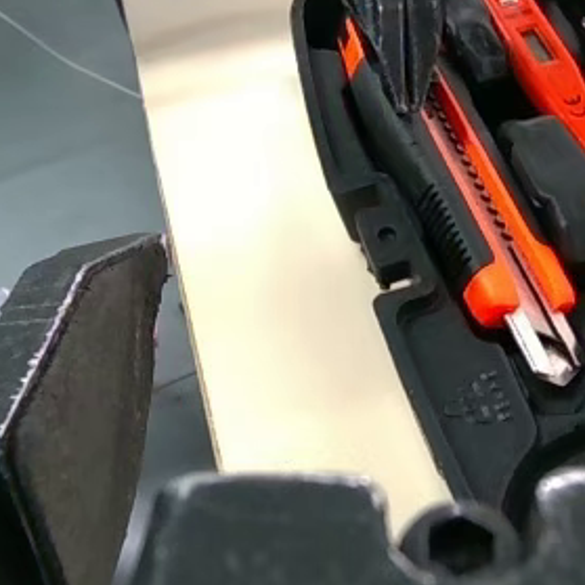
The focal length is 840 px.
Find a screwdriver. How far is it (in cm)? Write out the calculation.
Location: (550, 74)
Endpoints: (527, 92), (576, 63)
Size in the image = √((576 − 527)² + (92 − 63)²) = 57 px
Physical size ≈ 1.8 cm
Depth = focal length × physical size / size in the image = 840 × 1.8 / 57 = 26.5 cm
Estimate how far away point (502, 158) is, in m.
0.240
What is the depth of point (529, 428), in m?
0.188
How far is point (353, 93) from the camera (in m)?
0.256
